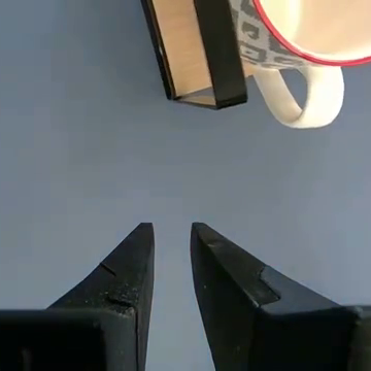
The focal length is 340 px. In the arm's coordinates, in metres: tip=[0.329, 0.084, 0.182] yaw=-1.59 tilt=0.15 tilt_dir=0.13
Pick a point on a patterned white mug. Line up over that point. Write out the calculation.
Patterned white mug: at (336, 30)
Spot straight below the gripper: (165, 160)
Error right in the image ≈ 0.065 m
Error up in the image ≈ 0.074 m
Image right, in the arm's axes = (cos(yaw), sin(yaw)) = (cos(-1.59), sin(-1.59)) = (-0.019, -1.000)
Image up, in the arm's axes = (-sin(yaw), cos(yaw)) = (1.000, -0.019)
Move = error right × image right + error up × image up = 0.065 × (-0.019, -1.000) + 0.074 × (1.000, -0.019) = (0.073, -0.066) m
New position = tip + move = (0.329, 0.084) + (0.073, -0.066) = (0.402, 0.018) m
Length of the move = √(0.073² + (-0.066)²) = 0.098 m
Lined up already (within 0.02 m)? 0.098 ≥ 0.02, so no
